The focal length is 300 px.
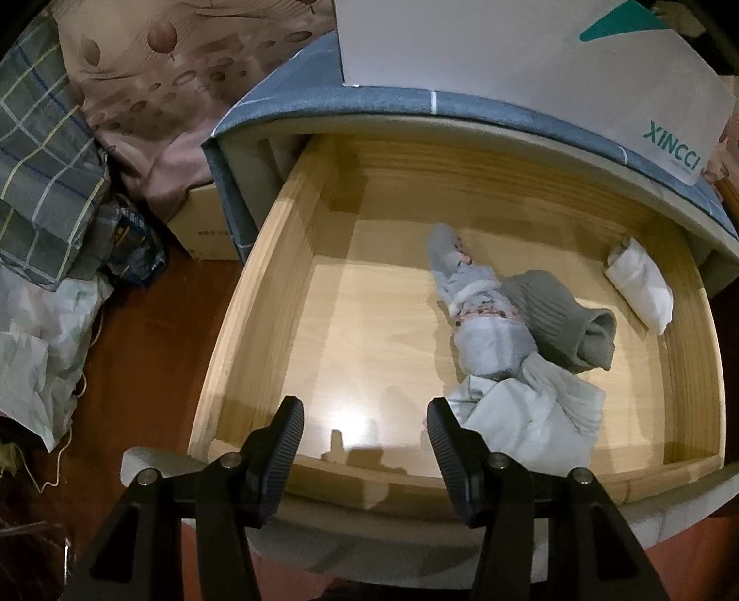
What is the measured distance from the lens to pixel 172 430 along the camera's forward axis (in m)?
0.495

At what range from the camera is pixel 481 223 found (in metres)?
0.282

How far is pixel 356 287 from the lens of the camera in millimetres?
254

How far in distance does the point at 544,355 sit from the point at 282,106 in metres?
0.230

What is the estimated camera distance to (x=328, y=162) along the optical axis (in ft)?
0.859

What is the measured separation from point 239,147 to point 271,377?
0.163m

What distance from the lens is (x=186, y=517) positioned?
56 mm

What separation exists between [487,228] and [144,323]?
80.6cm

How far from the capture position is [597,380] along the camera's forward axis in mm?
202

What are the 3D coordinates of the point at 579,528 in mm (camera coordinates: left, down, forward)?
(-50, 52, 41)

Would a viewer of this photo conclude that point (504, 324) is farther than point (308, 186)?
No

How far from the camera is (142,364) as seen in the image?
571mm

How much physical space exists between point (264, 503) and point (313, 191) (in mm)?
232

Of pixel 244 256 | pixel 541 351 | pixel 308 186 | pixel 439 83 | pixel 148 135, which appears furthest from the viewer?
pixel 148 135

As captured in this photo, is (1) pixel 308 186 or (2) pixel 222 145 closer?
(2) pixel 222 145

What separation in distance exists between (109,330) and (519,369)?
969 millimetres

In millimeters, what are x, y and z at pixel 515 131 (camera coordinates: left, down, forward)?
(-81, -96, 133)

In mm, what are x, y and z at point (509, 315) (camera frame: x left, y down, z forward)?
(-96, 9, 189)

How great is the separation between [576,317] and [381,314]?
5.85 inches

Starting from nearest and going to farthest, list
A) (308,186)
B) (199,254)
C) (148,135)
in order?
(308,186) → (148,135) → (199,254)

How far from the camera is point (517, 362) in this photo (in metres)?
0.182

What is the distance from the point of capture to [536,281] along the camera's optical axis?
0.191m

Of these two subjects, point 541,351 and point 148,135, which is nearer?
point 541,351
